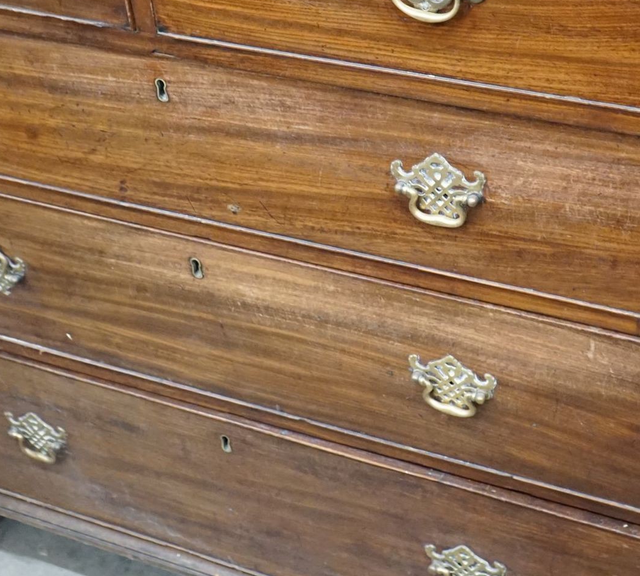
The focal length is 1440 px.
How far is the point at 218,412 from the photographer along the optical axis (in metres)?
1.55

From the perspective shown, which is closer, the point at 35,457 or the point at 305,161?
the point at 305,161

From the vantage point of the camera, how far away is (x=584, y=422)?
1317mm

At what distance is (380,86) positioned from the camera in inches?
46.4

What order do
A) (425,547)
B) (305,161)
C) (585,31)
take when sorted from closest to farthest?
(585,31), (305,161), (425,547)

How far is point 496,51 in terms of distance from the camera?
1.11m

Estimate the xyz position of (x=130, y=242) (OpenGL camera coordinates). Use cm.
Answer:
(-19, 5, -145)

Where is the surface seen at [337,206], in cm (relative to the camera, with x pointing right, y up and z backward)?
(2, 7, -129)

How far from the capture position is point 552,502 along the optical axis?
1.41 m

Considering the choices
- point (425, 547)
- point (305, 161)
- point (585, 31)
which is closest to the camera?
point (585, 31)

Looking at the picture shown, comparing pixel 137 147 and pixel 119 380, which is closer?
pixel 137 147

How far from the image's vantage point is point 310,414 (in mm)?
1486

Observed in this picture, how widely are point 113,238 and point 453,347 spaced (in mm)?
368

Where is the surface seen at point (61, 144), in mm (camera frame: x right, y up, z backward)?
(-253, 140, -1401)

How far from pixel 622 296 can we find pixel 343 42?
314 mm

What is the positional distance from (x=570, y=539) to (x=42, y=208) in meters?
0.62

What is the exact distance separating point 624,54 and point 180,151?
17.8 inches

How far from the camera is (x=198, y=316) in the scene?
1472 mm

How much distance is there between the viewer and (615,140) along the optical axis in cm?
112

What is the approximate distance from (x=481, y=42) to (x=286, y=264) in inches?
13.6

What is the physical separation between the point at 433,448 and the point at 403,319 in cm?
16

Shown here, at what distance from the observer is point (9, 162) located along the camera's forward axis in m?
1.45

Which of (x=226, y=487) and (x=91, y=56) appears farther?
(x=226, y=487)
